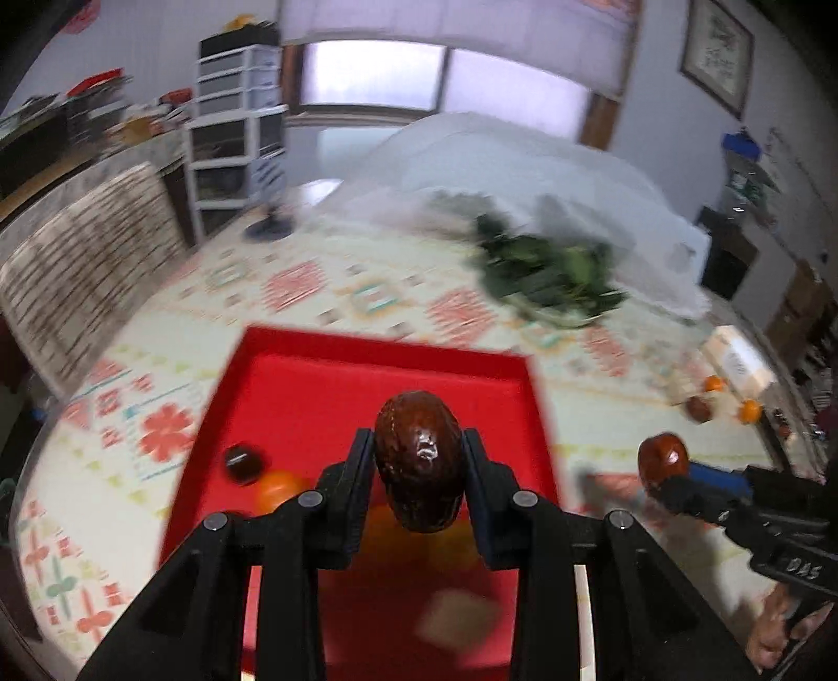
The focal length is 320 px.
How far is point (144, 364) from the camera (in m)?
0.22
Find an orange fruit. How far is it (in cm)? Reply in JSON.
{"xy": [277, 490], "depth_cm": 15.2}
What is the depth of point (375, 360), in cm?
25.1
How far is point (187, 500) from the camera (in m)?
0.14
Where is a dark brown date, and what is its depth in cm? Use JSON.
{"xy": [419, 461], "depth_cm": 9.6}
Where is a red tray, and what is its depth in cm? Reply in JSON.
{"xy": [294, 366], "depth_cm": 24.6}
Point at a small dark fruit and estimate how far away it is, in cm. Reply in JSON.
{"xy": [243, 463], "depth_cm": 16.3}
